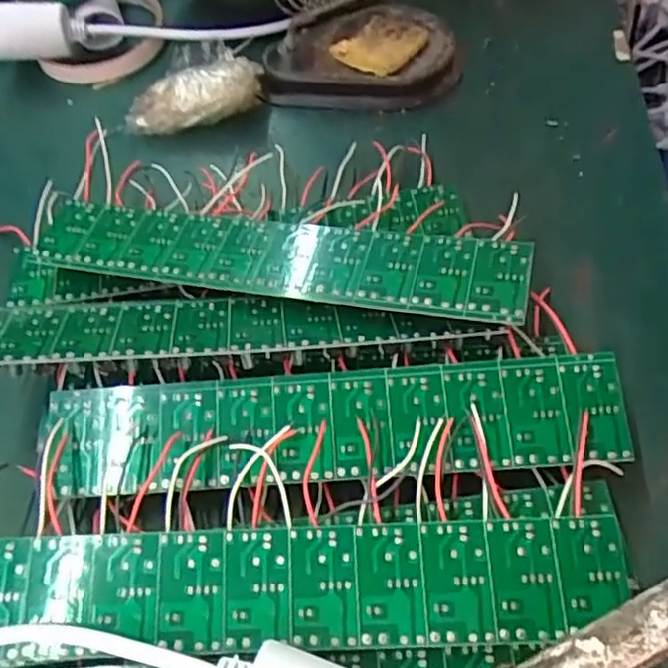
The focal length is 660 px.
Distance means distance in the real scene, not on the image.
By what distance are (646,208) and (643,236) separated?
0.022m

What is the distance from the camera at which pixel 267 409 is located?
0.234 m

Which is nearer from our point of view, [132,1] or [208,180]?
[208,180]

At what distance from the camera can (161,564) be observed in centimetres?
20.3

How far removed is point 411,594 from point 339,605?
22 mm

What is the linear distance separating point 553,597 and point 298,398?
0.103 metres

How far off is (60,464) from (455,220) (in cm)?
18.9

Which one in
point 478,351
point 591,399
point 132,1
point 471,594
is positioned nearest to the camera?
point 471,594

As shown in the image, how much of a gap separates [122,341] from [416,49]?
0.240m

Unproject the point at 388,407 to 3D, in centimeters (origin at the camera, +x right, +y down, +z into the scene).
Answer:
(1.9, 2.6, 23.2)

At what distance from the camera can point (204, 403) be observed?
23.5 centimetres

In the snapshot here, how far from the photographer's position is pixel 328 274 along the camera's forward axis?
25.0 centimetres

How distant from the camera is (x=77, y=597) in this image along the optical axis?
0.655 feet

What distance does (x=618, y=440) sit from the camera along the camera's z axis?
0.738ft

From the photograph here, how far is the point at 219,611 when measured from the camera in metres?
0.199

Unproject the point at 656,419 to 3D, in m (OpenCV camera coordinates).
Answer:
(0.122, 0.033, 0.251)

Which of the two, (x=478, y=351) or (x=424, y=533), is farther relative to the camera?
(x=478, y=351)

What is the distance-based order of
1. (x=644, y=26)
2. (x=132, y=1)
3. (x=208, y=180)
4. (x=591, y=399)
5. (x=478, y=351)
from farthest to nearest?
(x=644, y=26) → (x=132, y=1) → (x=208, y=180) → (x=478, y=351) → (x=591, y=399)

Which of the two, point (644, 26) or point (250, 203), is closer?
point (250, 203)

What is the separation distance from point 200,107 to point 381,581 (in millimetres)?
252

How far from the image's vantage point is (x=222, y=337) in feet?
0.776

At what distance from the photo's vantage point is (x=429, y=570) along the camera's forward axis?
7.86 inches

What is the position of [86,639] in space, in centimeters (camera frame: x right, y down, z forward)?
(-7.1, 8.8, 19.1)
